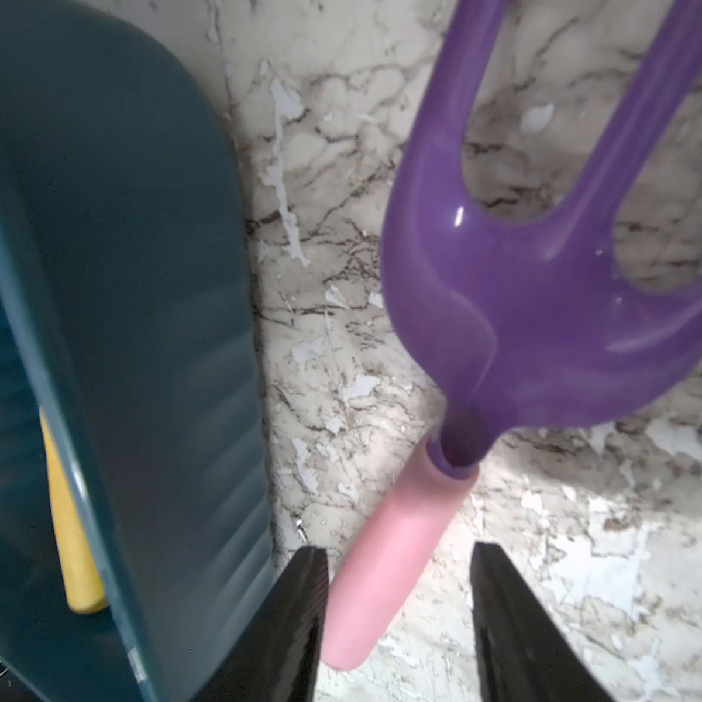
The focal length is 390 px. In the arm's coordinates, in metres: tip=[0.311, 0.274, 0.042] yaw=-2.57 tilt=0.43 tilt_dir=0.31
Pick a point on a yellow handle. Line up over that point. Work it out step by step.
Yellow handle: pixel (86, 598)
Going straight down, the gripper lands at: (428, 530)
Error right in the picture ≈ -0.159 m
Error up in the picture ≈ -0.086 m
Picture right, in the arm's axes = (cos(yaw), sin(yaw)) = (cos(-2.57), sin(-2.57)) = (-0.841, -0.541)
Picture up, in the arm's axes = (-sin(yaw), cos(yaw)) = (0.541, -0.841)
Move = error right × picture right + error up × picture up = -0.159 × (-0.841, -0.541) + (-0.086) × (0.541, -0.841) = (0.087, 0.158) m
Goal = tip + move = (0.311, 0.274) + (0.087, 0.158) = (0.398, 0.432) m
Length of the move = √(0.087² + 0.158²) = 0.180 m
Lined up before the move (within 0.02 m)? 0.180 ≥ 0.02, so no
